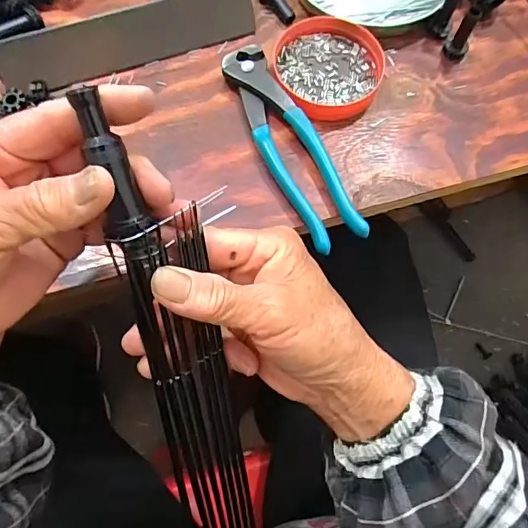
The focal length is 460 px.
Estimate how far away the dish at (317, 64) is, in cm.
35.1
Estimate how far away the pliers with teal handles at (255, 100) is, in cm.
32.2
